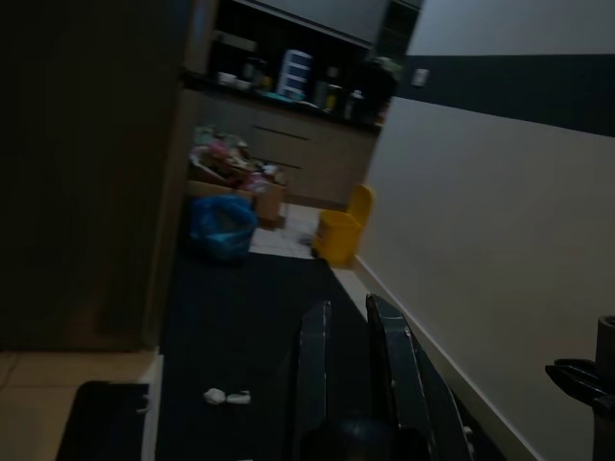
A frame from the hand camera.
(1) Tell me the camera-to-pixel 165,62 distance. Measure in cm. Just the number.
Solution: 90.2
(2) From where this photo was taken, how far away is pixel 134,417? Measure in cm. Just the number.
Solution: 100.1
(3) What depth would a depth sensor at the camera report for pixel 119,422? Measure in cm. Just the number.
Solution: 98.0
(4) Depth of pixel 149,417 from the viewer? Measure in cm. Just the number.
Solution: 101.1
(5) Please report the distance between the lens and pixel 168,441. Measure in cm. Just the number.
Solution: 97.0
